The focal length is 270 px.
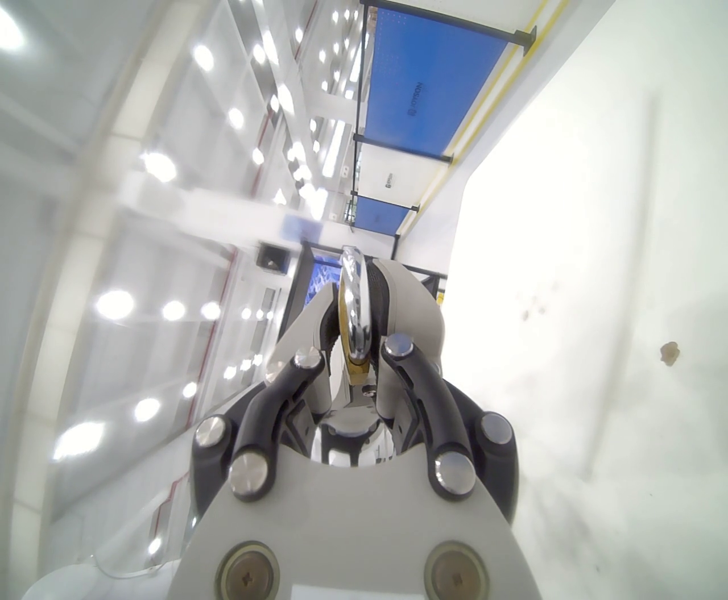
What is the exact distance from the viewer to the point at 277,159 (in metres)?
4.579

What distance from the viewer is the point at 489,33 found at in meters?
1.718

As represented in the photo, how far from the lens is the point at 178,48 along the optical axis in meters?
2.176

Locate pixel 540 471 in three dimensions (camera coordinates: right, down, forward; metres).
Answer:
(0.152, 0.152, 0.225)

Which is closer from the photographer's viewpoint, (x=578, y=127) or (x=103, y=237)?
(x=578, y=127)

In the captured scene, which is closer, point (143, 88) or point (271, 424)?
point (271, 424)

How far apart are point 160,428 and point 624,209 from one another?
4899mm

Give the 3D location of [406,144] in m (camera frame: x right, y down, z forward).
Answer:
(0.510, -1.672, 3.071)

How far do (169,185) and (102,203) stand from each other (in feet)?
2.628

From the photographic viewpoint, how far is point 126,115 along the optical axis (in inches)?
82.83

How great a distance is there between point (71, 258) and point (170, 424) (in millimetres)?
2809

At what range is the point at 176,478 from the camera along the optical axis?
3718mm

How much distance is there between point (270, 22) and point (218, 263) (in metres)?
3.116

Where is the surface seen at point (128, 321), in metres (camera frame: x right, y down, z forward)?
(-2.436, 0.311, 2.780)

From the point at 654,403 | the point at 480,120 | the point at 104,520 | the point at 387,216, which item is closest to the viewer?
the point at 654,403

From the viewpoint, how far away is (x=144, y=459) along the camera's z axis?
3380mm

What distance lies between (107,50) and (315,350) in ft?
10.876

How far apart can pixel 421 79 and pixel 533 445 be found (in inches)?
109.83

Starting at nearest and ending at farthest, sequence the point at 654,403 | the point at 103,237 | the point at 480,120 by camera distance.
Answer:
the point at 654,403 → the point at 103,237 → the point at 480,120

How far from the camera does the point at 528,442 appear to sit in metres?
0.248

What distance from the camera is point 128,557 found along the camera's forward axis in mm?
2943

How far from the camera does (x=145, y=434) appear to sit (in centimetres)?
336.0
